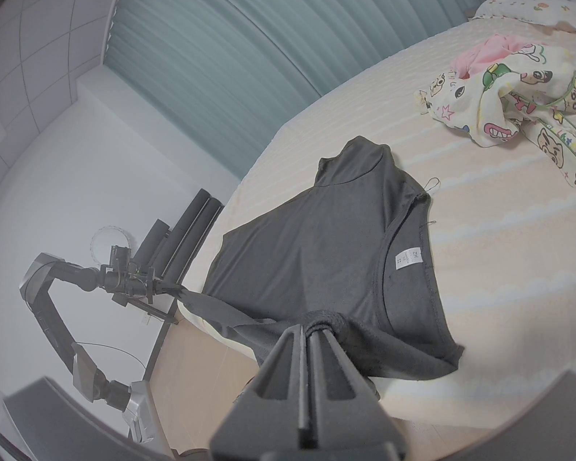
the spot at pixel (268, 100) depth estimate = 62.1 in.
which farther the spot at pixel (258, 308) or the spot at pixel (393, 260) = The spot at pixel (258, 308).
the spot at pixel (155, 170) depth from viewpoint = 76.4 in.
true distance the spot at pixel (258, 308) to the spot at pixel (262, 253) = 5.4 in.
